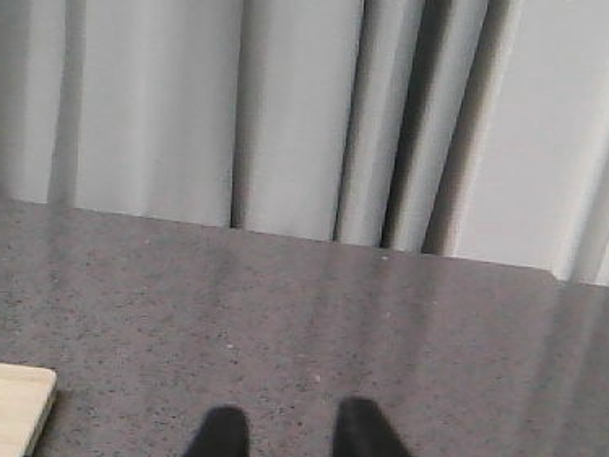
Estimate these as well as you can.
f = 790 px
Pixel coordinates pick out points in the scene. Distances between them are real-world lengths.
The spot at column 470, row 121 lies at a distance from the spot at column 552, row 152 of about 0.089 m.
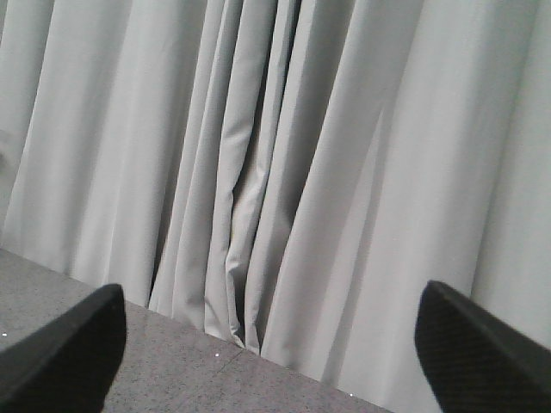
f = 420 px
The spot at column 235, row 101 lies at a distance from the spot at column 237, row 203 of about 0.164 m.
